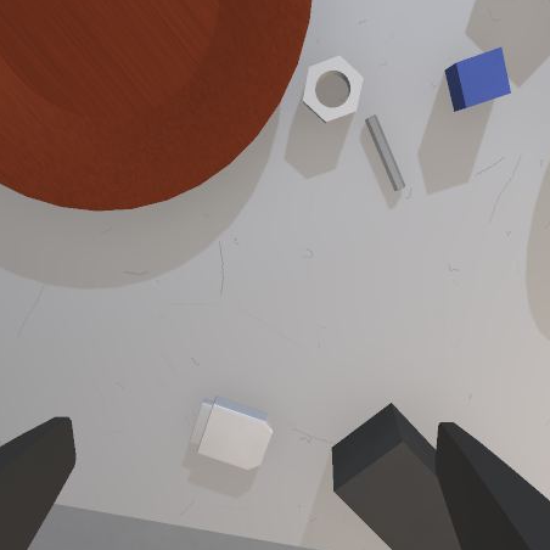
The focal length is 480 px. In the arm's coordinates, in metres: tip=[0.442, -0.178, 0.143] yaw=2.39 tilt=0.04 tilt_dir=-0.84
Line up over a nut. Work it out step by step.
Nut: pixel (338, 71)
Where the gripper would land: (292, 270)
Error right in the picture ≈ 0.022 m
Error up in the picture ≈ 0.098 m
Picture right, in the arm's axes = (cos(yaw), sin(yaw)) = (cos(2.39), sin(2.39)) = (-0.731, 0.683)
Picture up, in the arm's axes = (-sin(yaw), cos(yaw)) = (-0.683, -0.731)
Move = error right × picture right + error up × picture up = 0.022 × (-0.731, 0.683) + 0.098 × (-0.683, -0.731) = (-0.083, -0.057) m
Goal = tip + move = (0.442, -0.178) + (-0.083, -0.057) = (0.359, -0.235) m
Distance to move = √((-0.083)² + (-0.057)²) = 0.101 m
Already lined up (within 0.02 m)? 0.101 ≥ 0.02, so no
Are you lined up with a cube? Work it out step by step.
Cube: pixel (477, 79)
Where the gripper would land: (292, 270)
Error right in the picture ≈ 0.083 m
Error up in the picture ≈ 0.093 m
Picture right, in the arm's axes = (cos(yaw), sin(yaw)) = (cos(2.39), sin(2.39)) = (-0.731, 0.683)
Picture up, in the arm's axes = (-sin(yaw), cos(yaw)) = (-0.683, -0.731)
Move = error right × picture right + error up × picture up = 0.083 × (-0.731, 0.683) + 0.093 × (-0.683, -0.731) = (-0.124, -0.011) m
Goal = tip + move = (0.442, -0.178) + (-0.124, -0.011) = (0.318, -0.189) m
Distance to move = √((-0.124)² + (-0.011)²) = 0.124 m
Lined up (within 0.02 m)? 0.124 ≥ 0.02, so no
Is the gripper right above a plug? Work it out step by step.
Plug: pixel (231, 432)
Where the gripper would land: (292, 270)
Error right in the picture ≈ -0.034 m
Error up in the picture ≈ -0.093 m
Picture right, in the arm's axes = (cos(yaw), sin(yaw)) = (cos(2.39), sin(2.39)) = (-0.731, 0.683)
Picture up, in the arm's axes = (-sin(yaw), cos(yaw)) = (-0.683, -0.731)
Move = error right × picture right + error up × picture up = -0.034 × (-0.731, 0.683) + (-0.093) × (-0.683, -0.731) = (0.088, 0.045) m
Goal = tip + move = (0.442, -0.178) + (0.088, 0.045) = (0.530, -0.133) m
Distance to move = √(0.088² + 0.045²) = 0.099 m
Lined up (within 0.02 m)? 0.099 ≥ 0.02, so no
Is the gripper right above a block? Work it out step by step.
Block: pixel (398, 490)
Where the gripper would land: (292, 270)
Error right in the picture ≈ 0.057 m
Error up in the picture ≈ -0.106 m
Picture right, in the arm's axes = (cos(yaw), sin(yaw)) = (cos(2.39), sin(2.39)) = (-0.731, 0.683)
Picture up, in the arm's axes = (-sin(yaw), cos(yaw)) = (-0.683, -0.731)
Move = error right × picture right + error up × picture up = 0.057 × (-0.731, 0.683) + (-0.106) × (-0.683, -0.731) = (0.031, 0.116) m
Goal = tip + move = (0.442, -0.178) + (0.031, 0.116) = (0.473, -0.062) m
Distance to move = √(0.031² + 0.116²) = 0.120 m
Lined up (within 0.02 m)? 0.120 ≥ 0.02, so no
